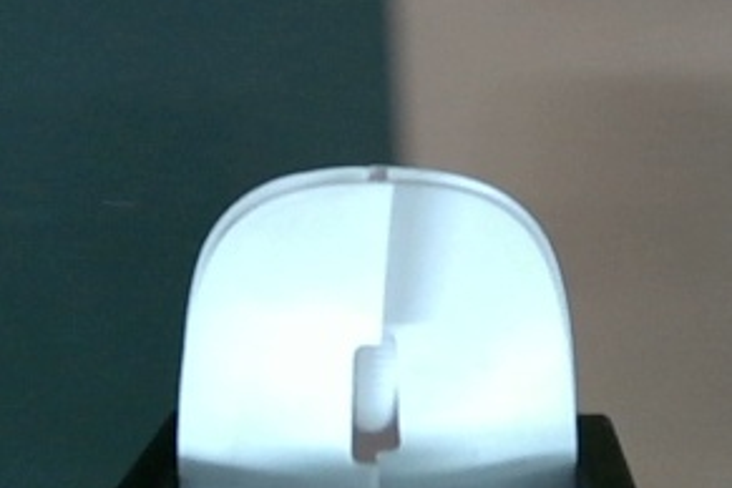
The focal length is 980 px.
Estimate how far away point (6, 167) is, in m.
0.287
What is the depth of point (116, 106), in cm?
28.1
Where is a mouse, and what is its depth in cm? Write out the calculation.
Pixel: (383, 443)
Edges: (179, 441), (574, 441)
Size in the image = 574 - 179 = 395 px
True size ≈ 5.3 cm
Depth = focal length * true size / size in the image = 980 * 5.3 / 395 = 13.1 cm
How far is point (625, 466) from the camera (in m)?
0.140
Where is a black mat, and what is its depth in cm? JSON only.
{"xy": [116, 164], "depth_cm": 28.5}
